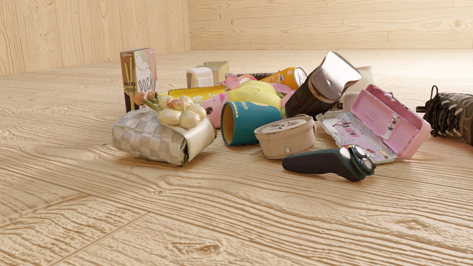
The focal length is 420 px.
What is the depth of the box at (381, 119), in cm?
75.2
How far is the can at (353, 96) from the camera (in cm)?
94.7
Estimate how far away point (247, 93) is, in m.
0.915
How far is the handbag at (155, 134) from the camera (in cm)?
74.1
